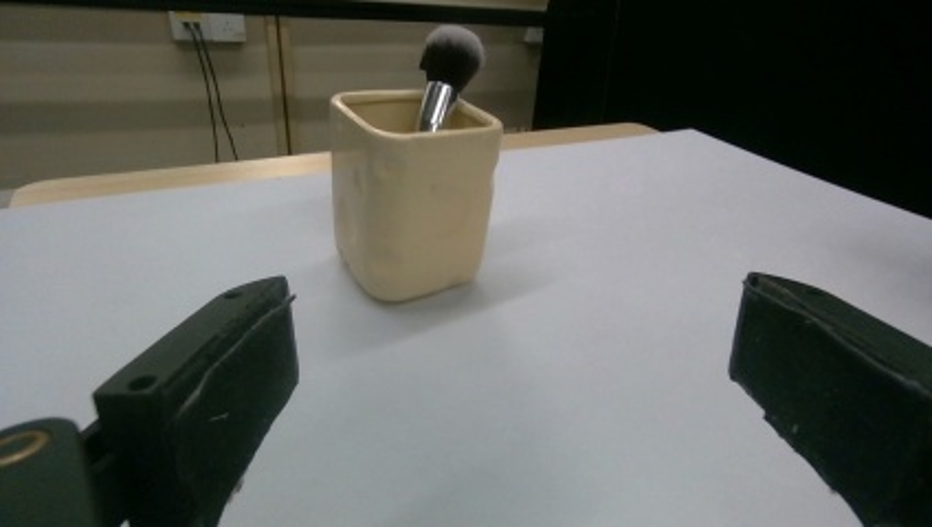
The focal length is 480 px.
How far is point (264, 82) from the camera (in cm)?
135.7
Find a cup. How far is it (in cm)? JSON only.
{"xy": [412, 176], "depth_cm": 24.5}
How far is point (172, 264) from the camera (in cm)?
30.5
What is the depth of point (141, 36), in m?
1.14
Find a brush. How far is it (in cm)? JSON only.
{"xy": [453, 55], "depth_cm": 28.1}
